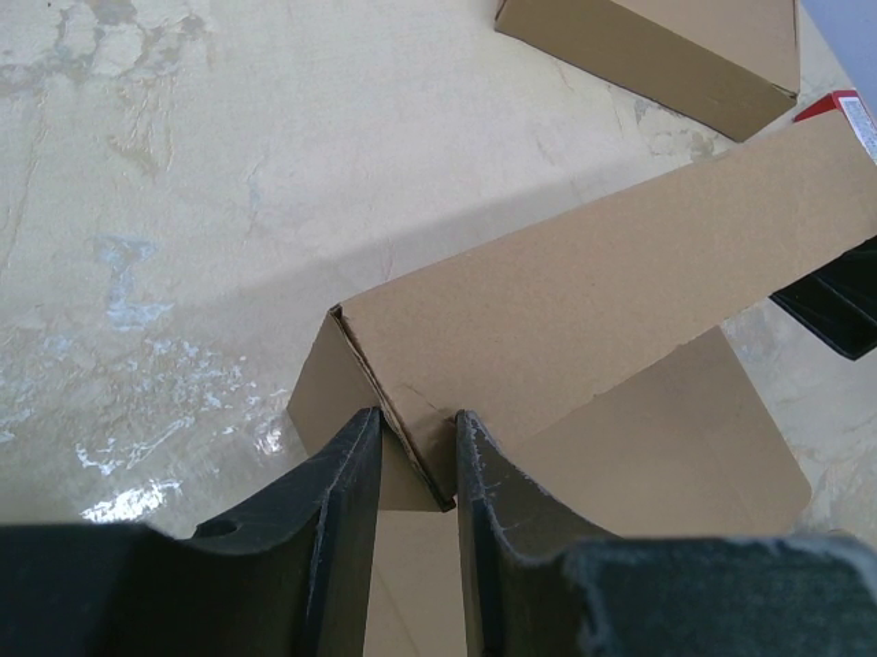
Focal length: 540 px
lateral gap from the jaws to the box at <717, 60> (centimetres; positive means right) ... +23
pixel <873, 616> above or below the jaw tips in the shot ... below
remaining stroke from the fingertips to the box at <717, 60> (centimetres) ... 37
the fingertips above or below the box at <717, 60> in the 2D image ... below
